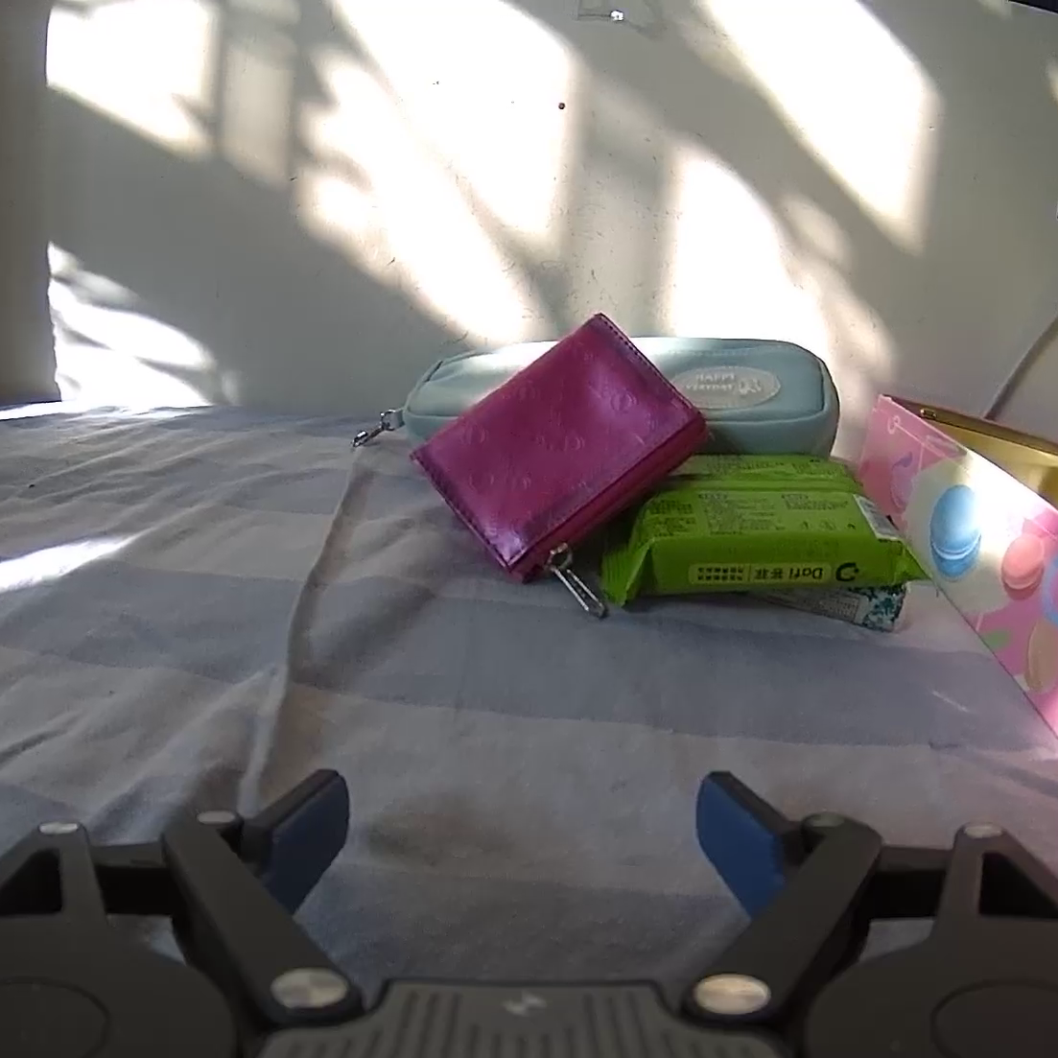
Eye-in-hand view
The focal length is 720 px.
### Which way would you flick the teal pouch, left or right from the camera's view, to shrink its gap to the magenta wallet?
Left.

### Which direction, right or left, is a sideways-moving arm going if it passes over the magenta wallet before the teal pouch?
Right.

